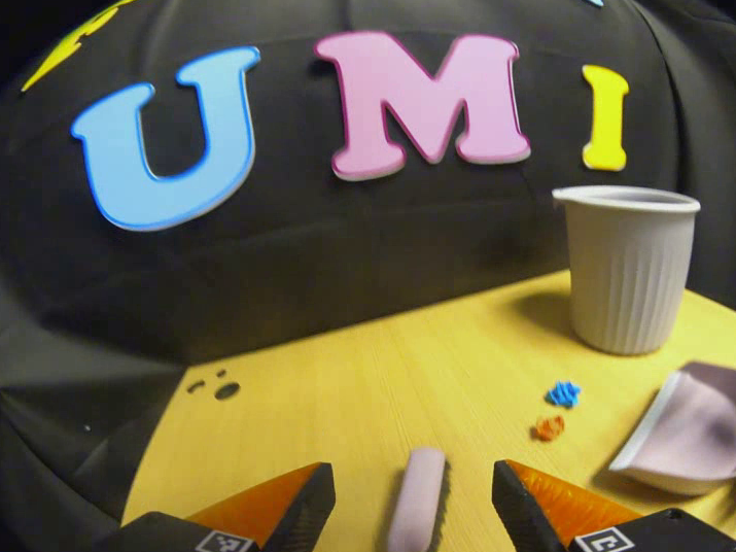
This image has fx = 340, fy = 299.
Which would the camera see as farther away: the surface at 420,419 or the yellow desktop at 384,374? the yellow desktop at 384,374
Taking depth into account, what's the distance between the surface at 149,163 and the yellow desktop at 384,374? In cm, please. 57.6 centimeters
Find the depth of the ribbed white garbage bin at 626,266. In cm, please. 35.1 centimeters
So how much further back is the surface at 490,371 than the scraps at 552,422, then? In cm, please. 15.1 centimeters
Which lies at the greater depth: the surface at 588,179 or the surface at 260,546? the surface at 588,179
